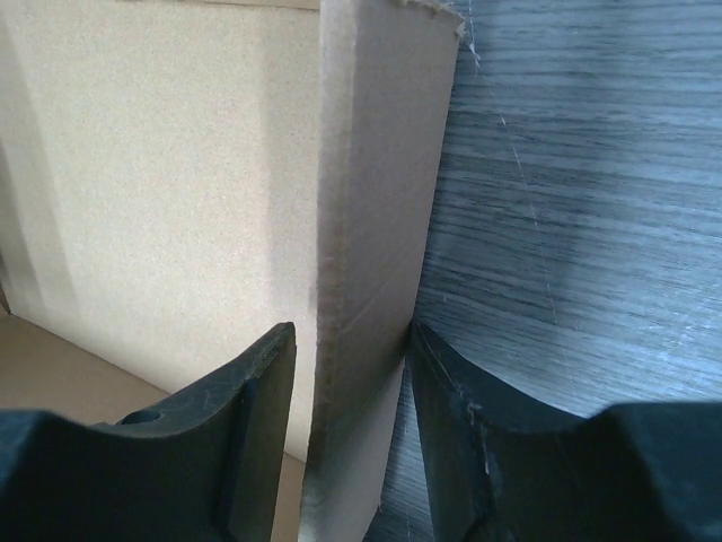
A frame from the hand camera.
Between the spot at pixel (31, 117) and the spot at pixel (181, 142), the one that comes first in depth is the spot at pixel (181, 142).
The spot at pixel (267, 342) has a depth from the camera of 12.1 cm.
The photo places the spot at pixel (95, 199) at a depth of 19.7 cm.
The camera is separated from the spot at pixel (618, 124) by 10.4 cm.
